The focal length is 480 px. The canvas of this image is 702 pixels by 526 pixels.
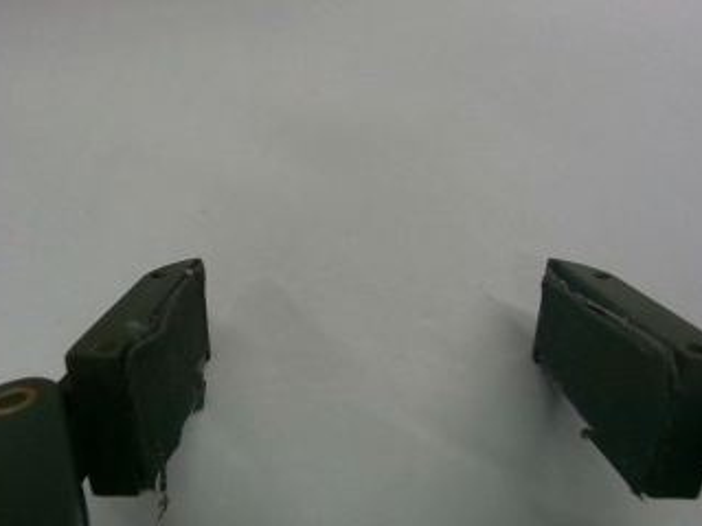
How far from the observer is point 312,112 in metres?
0.149

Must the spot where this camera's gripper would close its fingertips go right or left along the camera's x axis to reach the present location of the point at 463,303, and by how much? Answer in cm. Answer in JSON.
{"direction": "right", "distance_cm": 2.4}

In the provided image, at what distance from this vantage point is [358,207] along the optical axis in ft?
0.440

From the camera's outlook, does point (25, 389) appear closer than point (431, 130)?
Yes

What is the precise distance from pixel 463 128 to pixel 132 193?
0.331ft

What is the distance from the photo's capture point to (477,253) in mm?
130

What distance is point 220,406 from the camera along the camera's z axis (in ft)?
0.350

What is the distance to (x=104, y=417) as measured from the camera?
6.0 cm

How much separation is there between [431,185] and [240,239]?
57 mm

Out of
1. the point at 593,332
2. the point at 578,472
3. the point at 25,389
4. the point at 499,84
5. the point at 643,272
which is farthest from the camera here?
the point at 499,84

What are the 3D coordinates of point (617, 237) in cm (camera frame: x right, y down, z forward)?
(7.4, -0.7, 13.5)

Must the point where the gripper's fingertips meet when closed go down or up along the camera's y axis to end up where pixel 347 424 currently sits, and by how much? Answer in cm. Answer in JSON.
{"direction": "down", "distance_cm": 3.0}

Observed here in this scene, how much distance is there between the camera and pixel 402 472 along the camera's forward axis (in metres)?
0.103

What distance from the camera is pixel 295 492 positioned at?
3.92 inches

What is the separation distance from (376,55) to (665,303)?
11.6 centimetres

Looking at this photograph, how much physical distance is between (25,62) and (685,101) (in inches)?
8.66

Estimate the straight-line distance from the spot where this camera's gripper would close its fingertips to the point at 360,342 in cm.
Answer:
1.4

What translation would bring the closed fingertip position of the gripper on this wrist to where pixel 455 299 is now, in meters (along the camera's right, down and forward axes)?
(0.022, 0.003, 0.010)

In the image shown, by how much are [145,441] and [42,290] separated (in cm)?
7.5

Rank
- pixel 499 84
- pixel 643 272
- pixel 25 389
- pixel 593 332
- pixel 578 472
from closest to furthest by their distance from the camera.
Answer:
pixel 25 389 → pixel 593 332 → pixel 578 472 → pixel 643 272 → pixel 499 84

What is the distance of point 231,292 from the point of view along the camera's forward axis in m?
0.120

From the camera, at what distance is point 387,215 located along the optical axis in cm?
13.3

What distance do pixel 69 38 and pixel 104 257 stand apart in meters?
0.091

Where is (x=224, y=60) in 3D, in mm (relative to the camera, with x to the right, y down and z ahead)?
(-43, -68, 158)

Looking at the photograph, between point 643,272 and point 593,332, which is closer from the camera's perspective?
point 593,332

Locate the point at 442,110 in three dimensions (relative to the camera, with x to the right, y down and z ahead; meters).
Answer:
(0.029, -0.049, 0.153)

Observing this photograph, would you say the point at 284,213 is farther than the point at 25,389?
Yes
